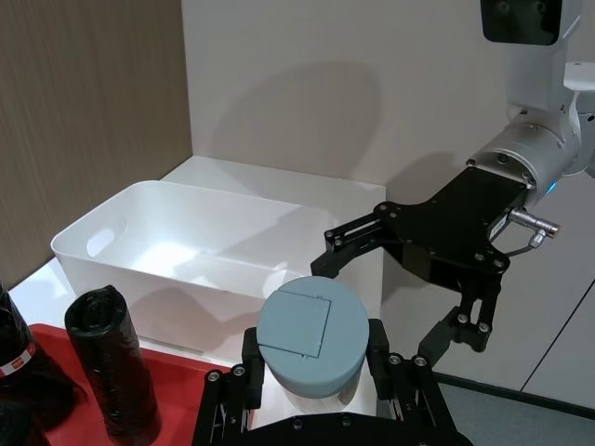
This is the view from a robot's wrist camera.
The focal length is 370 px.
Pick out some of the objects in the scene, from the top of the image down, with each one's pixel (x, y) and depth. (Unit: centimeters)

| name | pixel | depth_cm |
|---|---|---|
| white plastic bin | [194, 268] | 55.6 |
| black plastic bag roll | [99, 325] | 24.7 |
| black plastic bag roll | [29, 376] | 30.1 |
| red tray | [178, 381] | 34.3 |

